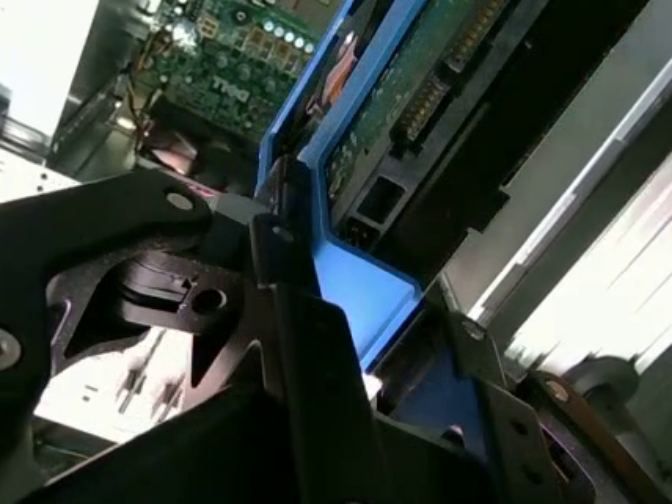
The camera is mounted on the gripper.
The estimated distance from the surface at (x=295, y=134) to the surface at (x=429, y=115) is eight centimetres.
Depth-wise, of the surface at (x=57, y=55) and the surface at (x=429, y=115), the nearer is the surface at (x=429, y=115).
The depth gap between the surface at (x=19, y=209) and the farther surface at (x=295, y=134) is twelve centimetres.
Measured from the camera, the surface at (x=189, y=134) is thirty-six centimetres away.
